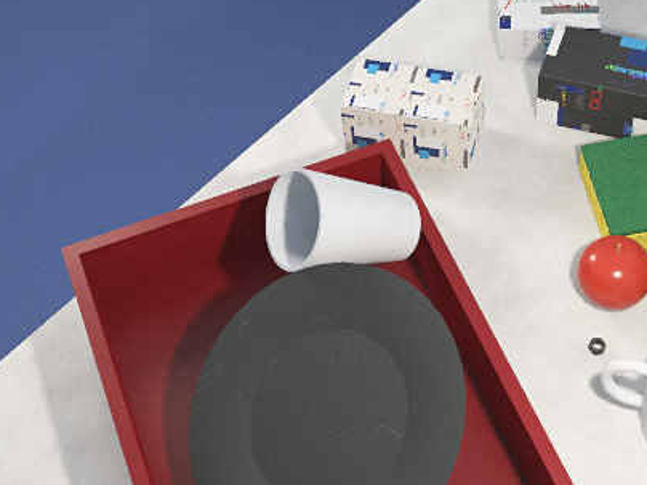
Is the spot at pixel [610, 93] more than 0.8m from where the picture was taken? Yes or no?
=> Yes.
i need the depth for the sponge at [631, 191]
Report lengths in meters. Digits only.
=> 1.171
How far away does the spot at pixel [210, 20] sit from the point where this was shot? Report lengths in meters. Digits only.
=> 2.697
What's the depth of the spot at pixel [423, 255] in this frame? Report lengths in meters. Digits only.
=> 1.146
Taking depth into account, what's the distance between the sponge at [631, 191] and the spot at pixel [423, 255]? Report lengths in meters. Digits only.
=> 0.195
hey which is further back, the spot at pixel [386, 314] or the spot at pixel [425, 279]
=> spot at pixel [425, 279]
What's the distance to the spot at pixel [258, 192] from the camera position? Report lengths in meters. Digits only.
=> 1.156
